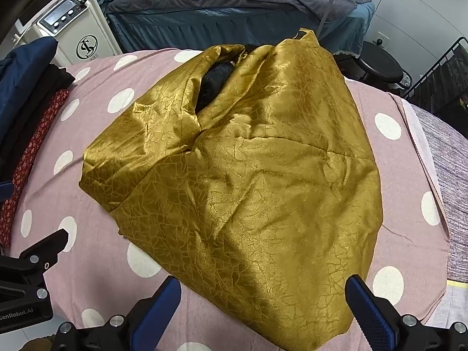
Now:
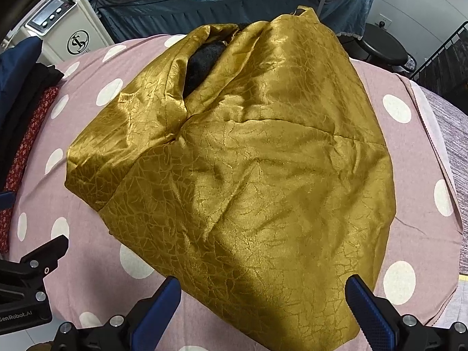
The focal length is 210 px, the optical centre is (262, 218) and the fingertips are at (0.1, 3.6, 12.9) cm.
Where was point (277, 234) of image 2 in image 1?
[277, 234]
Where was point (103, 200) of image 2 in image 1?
[117, 201]
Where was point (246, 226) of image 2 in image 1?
[251, 225]
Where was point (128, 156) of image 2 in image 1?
[145, 162]
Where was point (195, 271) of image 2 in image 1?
[204, 266]
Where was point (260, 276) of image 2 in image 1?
[262, 269]
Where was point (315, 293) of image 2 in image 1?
[310, 287]
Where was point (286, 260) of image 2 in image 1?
[285, 256]
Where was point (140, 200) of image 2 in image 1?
[155, 202]
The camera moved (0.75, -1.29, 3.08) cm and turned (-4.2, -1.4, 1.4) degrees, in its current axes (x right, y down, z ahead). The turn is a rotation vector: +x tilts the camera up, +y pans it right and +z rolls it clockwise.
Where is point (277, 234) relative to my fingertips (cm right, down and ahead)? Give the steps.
In image 1: (277, 234)
Lens distortion: small
Without the rotation = (277, 234) rotated by (4.2, 1.4, -1.4) degrees = (282, 218)
Shift in y = 218 - 234 = -16 px
Pixels from centre = 218 - 218 = 0 px
Depth = (focal length * move down - pixels from centre * move ahead) / shift = (210 * (-1.29) - 0 * 3.08) / (-16) = (-270.9 - 0) / (-16) = -270.9 / (-16) = 16.9 cm
Right of the camera = (x - centre x) * depth / focal length = (277 - 262) * 16.9 / 210 = 1.2 cm
Down from the camera = (y - centre y) * depth / focal length = (234 - 218) * 16.9 / 210 = 1.3 cm
Offset = (right, down, depth) - fingertips = (1.2, 1.3, 16.9) - (0.1, 3.6, 12.9) = (1.1, -2.3, 4.0) cm
Between the fingers? no
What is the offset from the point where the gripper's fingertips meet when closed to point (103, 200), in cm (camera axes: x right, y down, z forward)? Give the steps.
In image 1: (117, 201)
Lens distortion: too large to triangulate
Depth by eye ≈ 21.4 cm
Right of the camera ≈ -20.7 cm
Down from the camera ≈ -2.3 cm
Offset = (right, down, depth) - fingertips = (-20.7, -2.3, 21.4) - (0.1, 3.6, 12.9) = (-20.8, -5.9, 8.5) cm
Between the fingers? no
